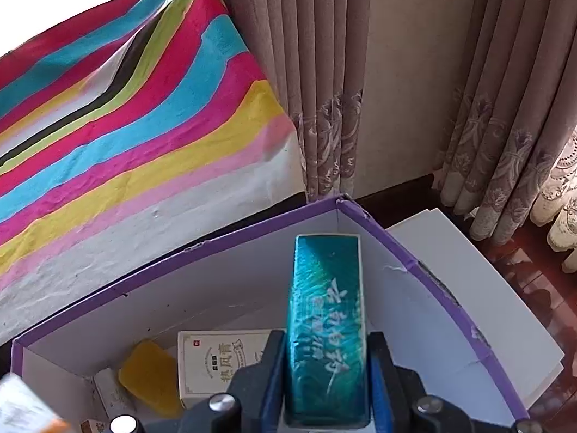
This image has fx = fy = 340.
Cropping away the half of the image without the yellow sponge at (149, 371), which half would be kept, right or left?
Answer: left
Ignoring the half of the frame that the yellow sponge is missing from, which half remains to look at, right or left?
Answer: left
